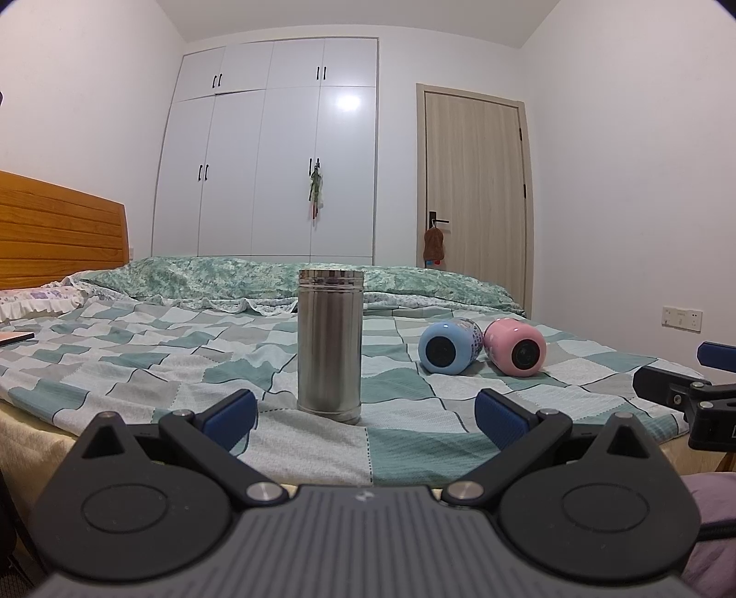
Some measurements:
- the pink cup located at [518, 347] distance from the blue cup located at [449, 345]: 103 mm
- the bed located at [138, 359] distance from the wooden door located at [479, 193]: 2441 mm
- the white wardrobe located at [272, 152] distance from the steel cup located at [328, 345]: 2380 mm
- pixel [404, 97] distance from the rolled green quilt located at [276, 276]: 1901 mm
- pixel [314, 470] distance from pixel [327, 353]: 113 mm
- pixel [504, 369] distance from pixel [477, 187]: 2215 mm
